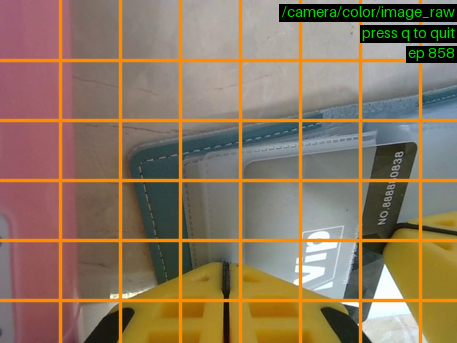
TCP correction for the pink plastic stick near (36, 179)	4.3cm to the left, then 4.4cm up
